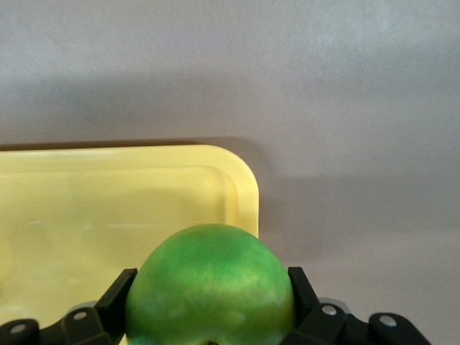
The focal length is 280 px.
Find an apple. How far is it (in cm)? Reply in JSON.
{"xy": [211, 287], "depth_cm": 11.1}
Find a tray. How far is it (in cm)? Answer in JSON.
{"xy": [85, 212], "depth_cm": 22.3}
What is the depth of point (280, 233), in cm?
23.5
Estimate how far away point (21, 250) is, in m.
0.236
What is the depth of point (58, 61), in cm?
18.6
